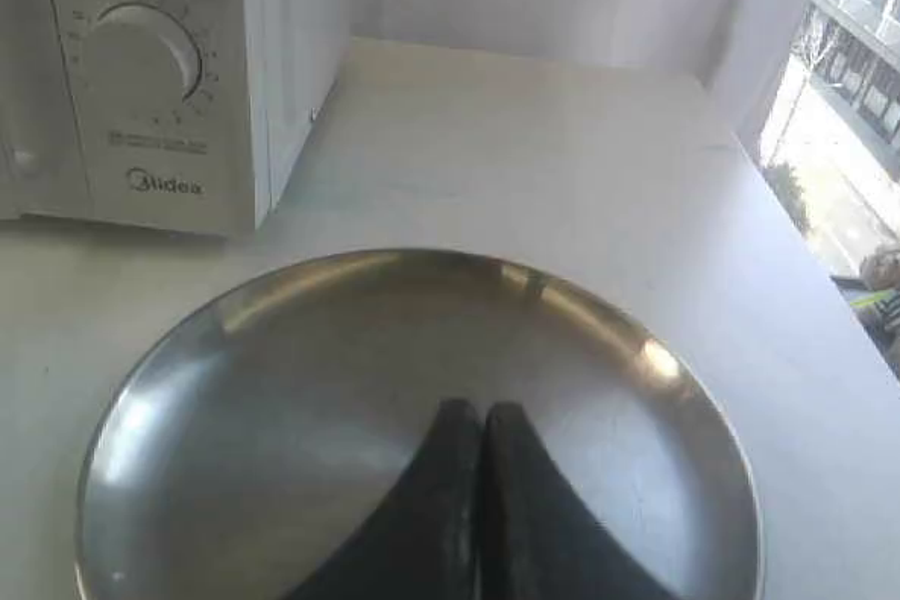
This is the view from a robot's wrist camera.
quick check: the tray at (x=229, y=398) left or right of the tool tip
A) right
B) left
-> B) left
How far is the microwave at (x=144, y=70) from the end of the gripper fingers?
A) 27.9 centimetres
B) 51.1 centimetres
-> A) 27.9 centimetres
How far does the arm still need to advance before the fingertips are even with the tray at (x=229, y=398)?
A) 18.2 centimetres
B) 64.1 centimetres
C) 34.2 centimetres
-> A) 18.2 centimetres
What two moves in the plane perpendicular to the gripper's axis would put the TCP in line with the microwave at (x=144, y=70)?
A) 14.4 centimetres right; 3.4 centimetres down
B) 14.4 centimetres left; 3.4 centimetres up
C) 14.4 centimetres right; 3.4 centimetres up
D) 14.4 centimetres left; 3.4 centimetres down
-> B) 14.4 centimetres left; 3.4 centimetres up
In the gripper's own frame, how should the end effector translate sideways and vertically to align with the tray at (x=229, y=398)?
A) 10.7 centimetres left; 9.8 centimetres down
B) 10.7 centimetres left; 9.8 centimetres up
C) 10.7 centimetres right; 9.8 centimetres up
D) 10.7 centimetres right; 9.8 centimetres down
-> A) 10.7 centimetres left; 9.8 centimetres down
